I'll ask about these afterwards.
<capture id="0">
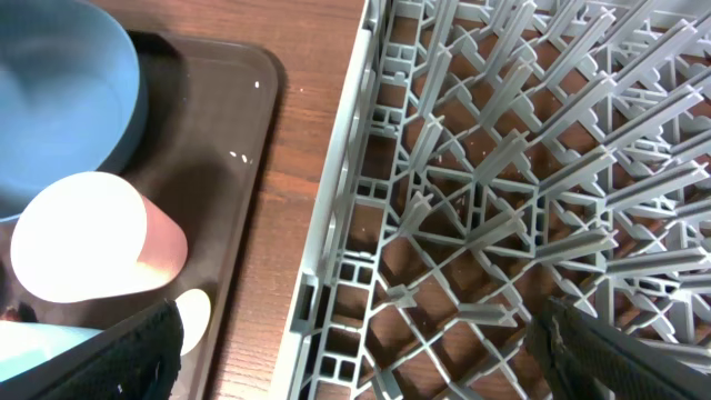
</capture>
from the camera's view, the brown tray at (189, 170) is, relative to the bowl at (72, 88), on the right.
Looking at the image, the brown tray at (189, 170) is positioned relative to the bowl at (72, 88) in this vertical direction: down.
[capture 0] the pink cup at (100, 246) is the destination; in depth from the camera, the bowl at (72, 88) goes closer
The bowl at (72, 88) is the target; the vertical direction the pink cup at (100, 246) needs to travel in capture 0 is up.
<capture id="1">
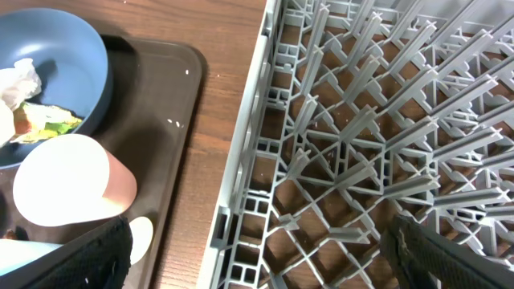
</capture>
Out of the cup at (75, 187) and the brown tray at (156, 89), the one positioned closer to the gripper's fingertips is the cup.
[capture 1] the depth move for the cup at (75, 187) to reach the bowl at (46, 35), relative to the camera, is farther
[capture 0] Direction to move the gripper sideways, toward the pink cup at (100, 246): left.
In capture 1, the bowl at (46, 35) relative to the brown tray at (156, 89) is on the left.
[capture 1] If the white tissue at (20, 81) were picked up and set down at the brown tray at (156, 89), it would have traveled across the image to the right.
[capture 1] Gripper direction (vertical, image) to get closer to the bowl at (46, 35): up.
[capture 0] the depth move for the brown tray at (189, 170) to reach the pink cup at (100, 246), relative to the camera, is closer
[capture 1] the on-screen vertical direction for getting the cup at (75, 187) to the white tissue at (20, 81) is up
